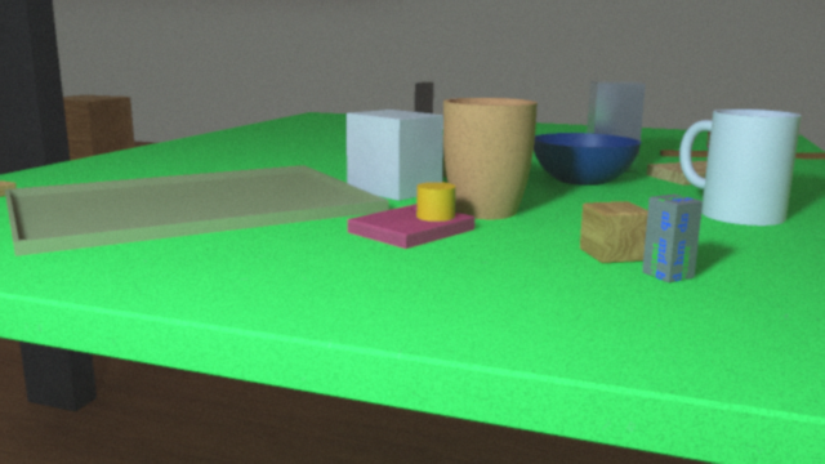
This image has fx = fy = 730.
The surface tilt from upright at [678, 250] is 1 deg.
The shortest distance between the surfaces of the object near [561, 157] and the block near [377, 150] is 0.112 metres.
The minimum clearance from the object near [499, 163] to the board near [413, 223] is 0.024 metres.
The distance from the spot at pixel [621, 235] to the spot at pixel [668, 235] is 0.043 metres.
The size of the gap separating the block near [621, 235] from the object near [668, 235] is 0.017 metres.
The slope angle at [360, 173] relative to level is 90 deg.
